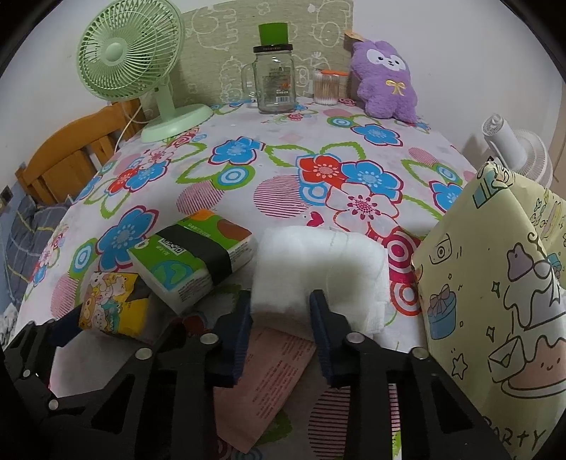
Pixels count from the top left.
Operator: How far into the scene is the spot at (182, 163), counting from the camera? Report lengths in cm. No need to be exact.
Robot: 26
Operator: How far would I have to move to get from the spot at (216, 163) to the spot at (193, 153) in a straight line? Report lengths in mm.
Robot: 63
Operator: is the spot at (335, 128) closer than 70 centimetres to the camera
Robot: yes
